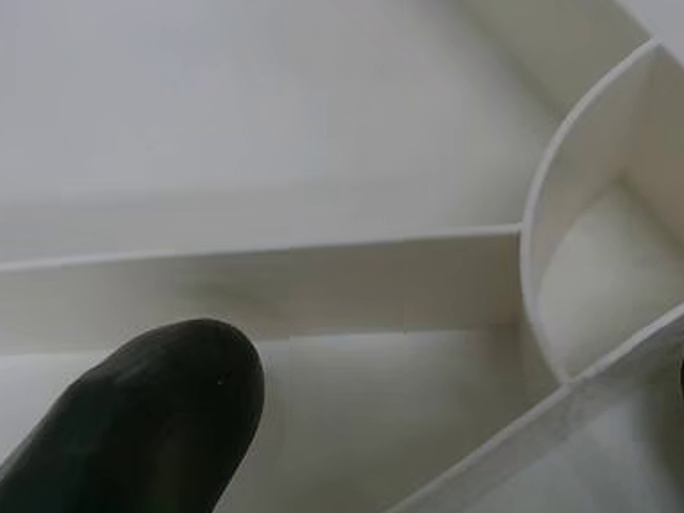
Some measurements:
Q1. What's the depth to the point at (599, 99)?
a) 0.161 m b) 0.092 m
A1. b)

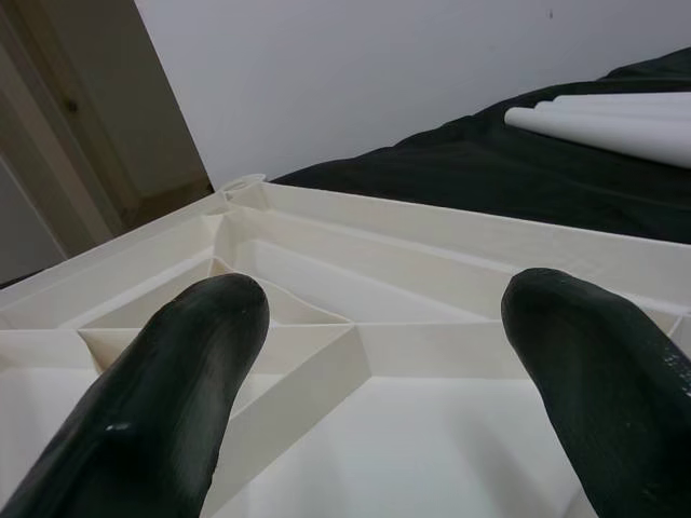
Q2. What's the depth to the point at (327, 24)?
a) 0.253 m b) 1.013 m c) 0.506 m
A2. c)

